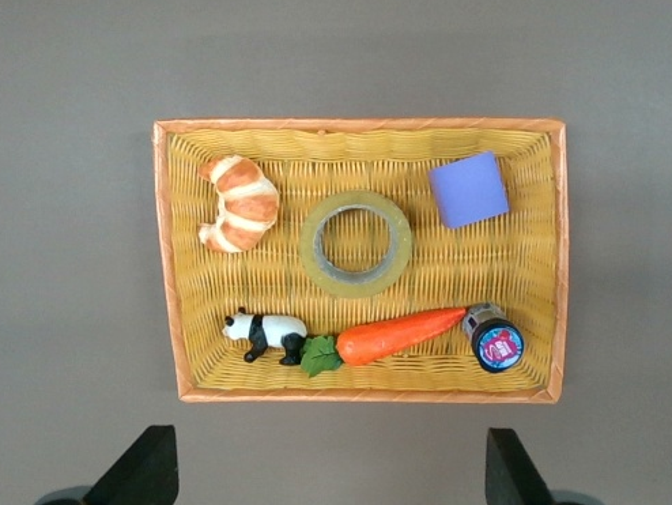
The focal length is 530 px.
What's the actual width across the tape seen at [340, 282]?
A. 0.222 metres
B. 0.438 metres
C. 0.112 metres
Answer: C
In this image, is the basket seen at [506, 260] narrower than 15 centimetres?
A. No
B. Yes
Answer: A
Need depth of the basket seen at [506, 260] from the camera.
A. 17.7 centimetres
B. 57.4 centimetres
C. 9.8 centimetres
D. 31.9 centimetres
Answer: B
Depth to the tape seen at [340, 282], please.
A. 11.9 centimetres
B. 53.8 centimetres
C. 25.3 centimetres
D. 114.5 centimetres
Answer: B
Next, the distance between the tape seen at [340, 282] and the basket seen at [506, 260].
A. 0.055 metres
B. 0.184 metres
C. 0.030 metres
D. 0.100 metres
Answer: B
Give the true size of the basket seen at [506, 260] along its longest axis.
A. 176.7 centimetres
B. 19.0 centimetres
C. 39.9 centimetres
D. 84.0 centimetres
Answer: C
